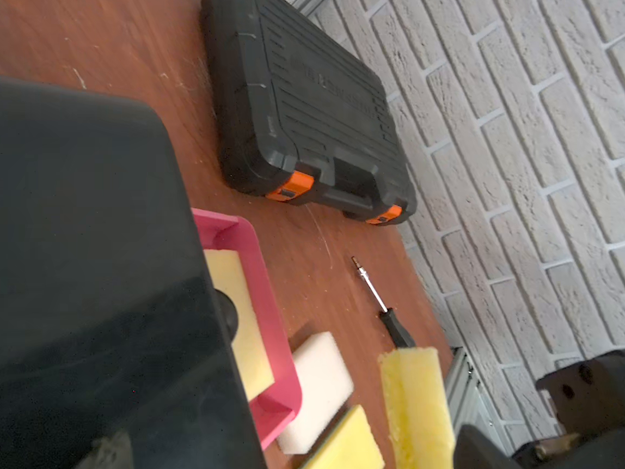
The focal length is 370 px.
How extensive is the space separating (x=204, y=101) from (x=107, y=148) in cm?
33.4

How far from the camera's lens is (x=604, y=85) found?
55.0 cm

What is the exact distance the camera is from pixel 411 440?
0.129 meters

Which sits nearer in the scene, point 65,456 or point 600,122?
point 65,456

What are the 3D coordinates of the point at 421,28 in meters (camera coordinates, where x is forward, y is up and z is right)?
(0.654, 0.340, 0.190)

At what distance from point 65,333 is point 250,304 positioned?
0.761 feet

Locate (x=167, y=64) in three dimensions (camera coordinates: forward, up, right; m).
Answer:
(0.403, 0.179, -0.164)

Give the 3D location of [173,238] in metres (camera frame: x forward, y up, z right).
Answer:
(0.130, -0.002, -0.050)

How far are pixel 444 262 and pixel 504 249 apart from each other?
10.9cm

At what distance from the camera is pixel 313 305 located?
18.27 inches

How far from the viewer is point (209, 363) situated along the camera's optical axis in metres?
0.125

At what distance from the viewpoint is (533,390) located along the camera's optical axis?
0.714 metres

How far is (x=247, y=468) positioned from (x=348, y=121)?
1.535 ft

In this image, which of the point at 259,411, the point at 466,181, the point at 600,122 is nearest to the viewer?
the point at 259,411

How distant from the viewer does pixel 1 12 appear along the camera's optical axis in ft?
0.943

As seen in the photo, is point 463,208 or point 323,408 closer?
point 323,408

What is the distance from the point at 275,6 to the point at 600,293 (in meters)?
0.650

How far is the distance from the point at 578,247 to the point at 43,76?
2.448ft

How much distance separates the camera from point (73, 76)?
316mm

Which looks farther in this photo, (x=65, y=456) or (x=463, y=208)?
(x=463, y=208)

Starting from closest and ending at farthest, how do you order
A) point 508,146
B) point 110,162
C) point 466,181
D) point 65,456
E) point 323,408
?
point 65,456 < point 110,162 < point 323,408 < point 508,146 < point 466,181

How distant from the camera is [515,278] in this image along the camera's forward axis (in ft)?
2.234

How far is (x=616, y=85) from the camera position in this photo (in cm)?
54.3
